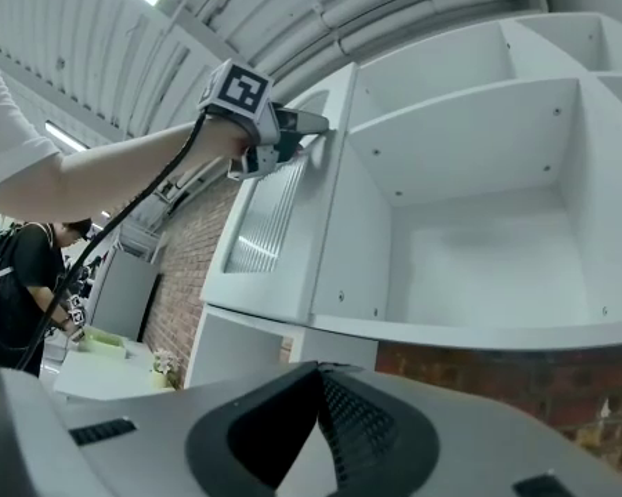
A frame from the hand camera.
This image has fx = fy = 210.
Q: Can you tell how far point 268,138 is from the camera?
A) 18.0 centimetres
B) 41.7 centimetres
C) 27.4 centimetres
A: C) 27.4 centimetres
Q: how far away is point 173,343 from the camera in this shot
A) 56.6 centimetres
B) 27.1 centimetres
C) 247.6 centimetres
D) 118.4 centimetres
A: D) 118.4 centimetres
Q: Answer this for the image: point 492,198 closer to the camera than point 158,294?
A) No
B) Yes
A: B) Yes
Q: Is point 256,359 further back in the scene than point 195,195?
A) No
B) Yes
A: A) No
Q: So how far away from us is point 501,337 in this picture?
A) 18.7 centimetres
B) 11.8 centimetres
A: B) 11.8 centimetres
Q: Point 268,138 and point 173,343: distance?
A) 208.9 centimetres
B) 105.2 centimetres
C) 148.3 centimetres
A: C) 148.3 centimetres
